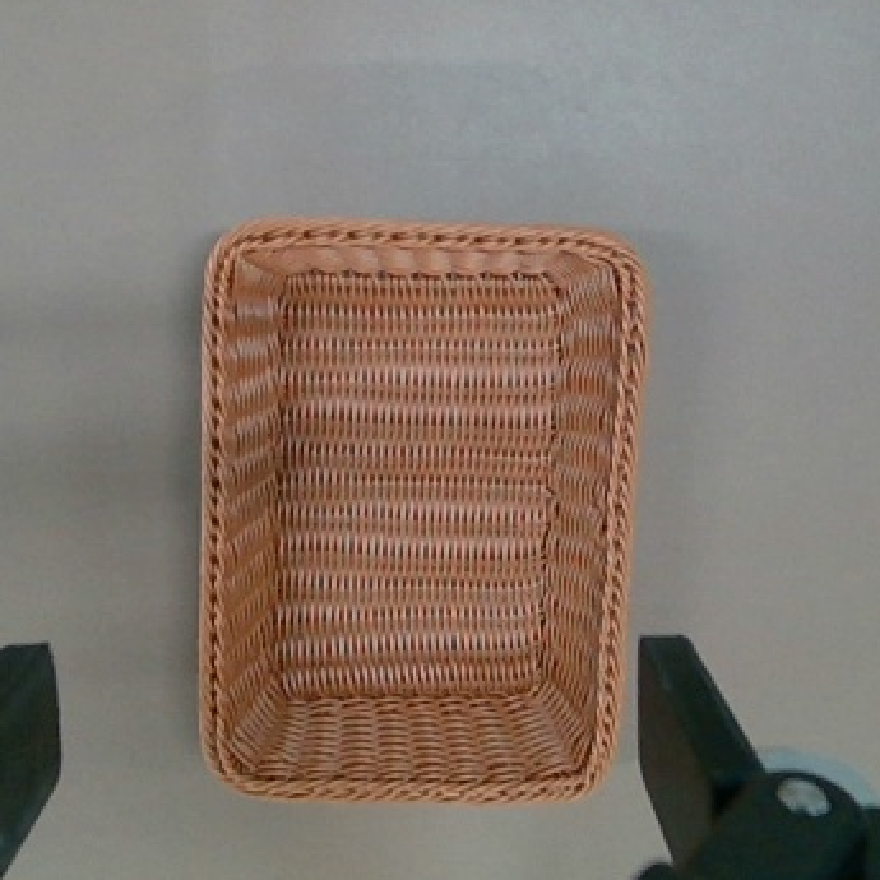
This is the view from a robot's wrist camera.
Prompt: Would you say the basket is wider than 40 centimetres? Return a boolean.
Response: false

